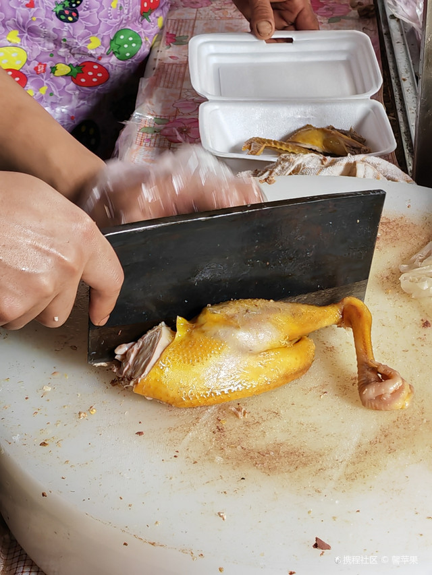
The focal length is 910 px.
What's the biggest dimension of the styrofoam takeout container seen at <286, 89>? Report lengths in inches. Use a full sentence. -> The longest measurement of the styrofoam takeout container seen at <286, 89> is around 8.1 inches.
